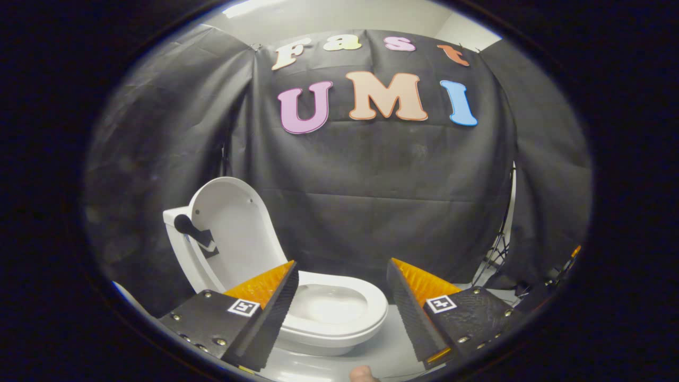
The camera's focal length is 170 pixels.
Measured in 3D, the distance from the spot at pixel <458, 255> to the spot at pixel <412, 216> is 14.6 inches.
The spot at pixel <266, 130> is more remote from the camera than the spot at pixel <391, 108> by 6.5 inches.
The distance separating the spot at pixel <353, 75> and the spot at pixel <409, 200> is roughly 30.0 inches.
distance from the spot at pixel <391, 108> to the spot at pixel <266, 130> is roughly 26.5 inches
